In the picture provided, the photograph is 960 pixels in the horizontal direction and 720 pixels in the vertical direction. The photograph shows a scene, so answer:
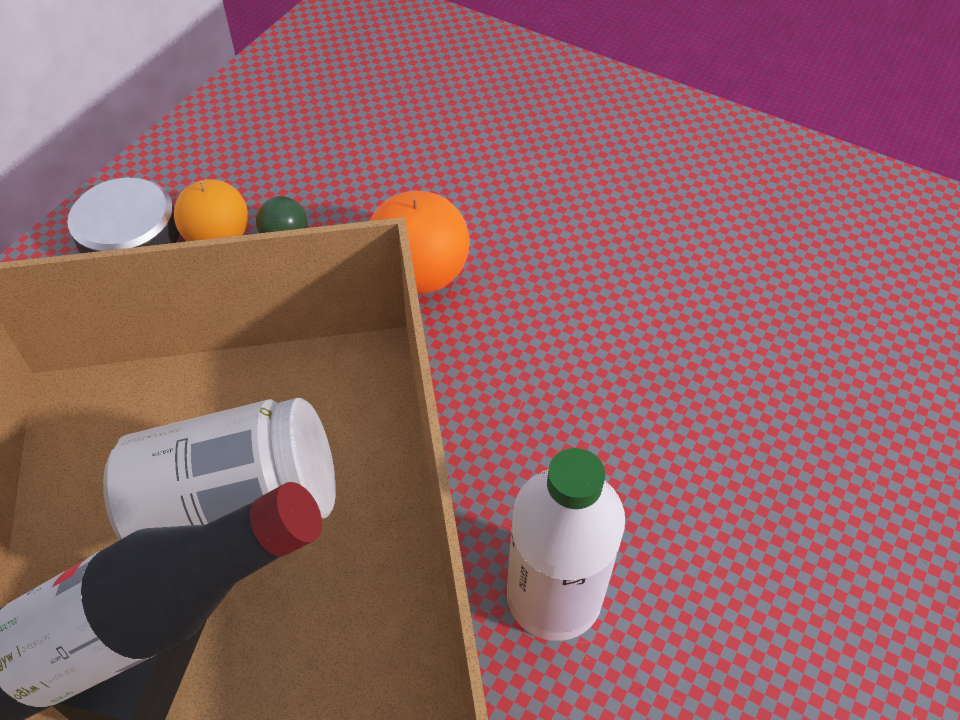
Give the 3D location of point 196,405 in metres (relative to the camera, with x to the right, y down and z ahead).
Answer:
(-0.213, 0.034, 0.719)

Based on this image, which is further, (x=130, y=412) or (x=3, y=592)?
(x=130, y=412)

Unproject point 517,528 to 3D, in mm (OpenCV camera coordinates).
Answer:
(21, 95, 538)

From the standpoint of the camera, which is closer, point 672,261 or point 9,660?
point 9,660

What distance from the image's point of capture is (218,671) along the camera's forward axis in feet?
1.973

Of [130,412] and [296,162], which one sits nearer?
[130,412]

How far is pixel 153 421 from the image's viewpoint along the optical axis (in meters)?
0.710

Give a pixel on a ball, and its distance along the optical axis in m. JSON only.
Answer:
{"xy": [280, 215], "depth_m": 0.785}

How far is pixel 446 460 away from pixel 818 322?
326 millimetres

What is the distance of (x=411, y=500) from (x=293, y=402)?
14.8 centimetres

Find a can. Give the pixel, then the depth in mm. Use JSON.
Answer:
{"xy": [122, 216], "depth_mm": 789}

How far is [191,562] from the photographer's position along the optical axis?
449 millimetres

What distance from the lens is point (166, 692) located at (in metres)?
0.578

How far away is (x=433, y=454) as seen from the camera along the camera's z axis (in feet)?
1.879

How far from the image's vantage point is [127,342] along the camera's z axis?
72.4 cm

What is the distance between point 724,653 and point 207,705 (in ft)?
1.072

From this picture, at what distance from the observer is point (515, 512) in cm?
54.3

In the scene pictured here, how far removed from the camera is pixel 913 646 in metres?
0.618

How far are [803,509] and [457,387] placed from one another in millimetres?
266
